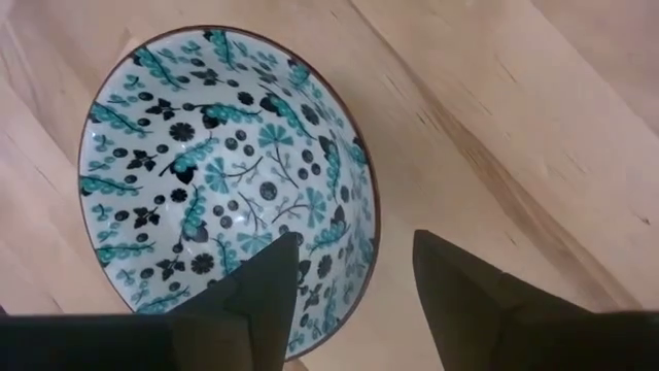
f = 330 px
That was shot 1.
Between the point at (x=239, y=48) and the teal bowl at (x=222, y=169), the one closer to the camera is the point at (x=239, y=48).
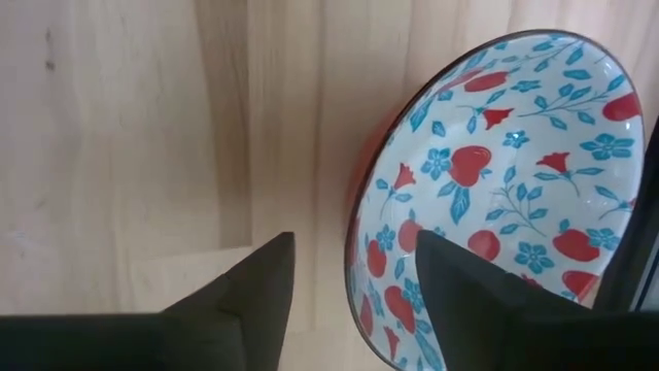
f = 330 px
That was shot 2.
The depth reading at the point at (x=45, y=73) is 96 millimeters.
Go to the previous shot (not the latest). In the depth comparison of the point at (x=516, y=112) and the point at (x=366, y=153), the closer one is the point at (x=366, y=153).
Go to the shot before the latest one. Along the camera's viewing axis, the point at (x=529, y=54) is 123 millimeters out.
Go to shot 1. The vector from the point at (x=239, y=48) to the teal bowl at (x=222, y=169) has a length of 68 millimeters.
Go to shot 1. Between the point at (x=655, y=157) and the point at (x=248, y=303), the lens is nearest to the point at (x=248, y=303).
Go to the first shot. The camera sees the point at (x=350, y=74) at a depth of 145 millimeters.
